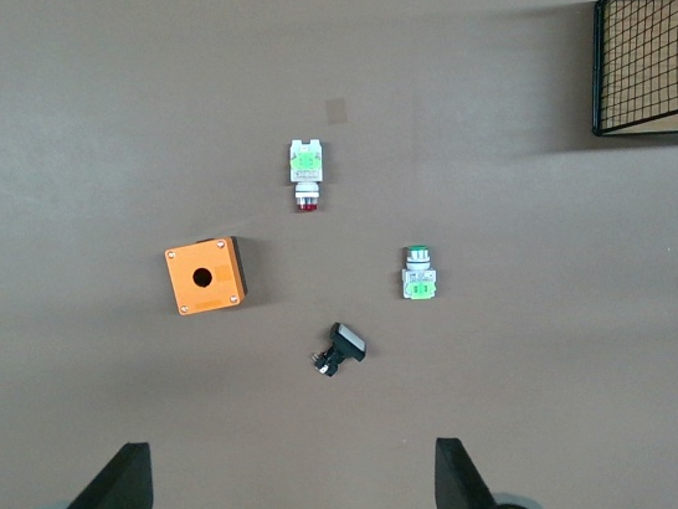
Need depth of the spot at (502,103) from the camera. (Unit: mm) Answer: 593 millimeters.
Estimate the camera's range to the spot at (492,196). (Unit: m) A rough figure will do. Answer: 0.60 meters.
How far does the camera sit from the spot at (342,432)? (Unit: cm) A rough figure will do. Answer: 63 centimeters.
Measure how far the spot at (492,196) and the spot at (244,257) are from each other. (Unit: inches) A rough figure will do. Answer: 13 inches.
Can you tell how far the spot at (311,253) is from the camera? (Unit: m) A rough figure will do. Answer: 0.60 meters.
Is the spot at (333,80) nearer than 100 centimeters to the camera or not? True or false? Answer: True.
